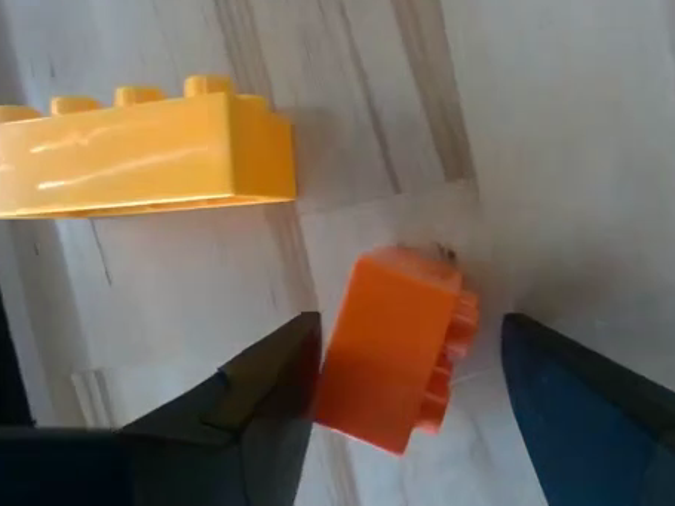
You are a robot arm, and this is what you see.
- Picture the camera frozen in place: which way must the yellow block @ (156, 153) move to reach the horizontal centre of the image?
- Right
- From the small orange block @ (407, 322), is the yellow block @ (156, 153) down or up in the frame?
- Up
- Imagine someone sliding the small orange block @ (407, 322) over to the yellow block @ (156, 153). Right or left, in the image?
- Left
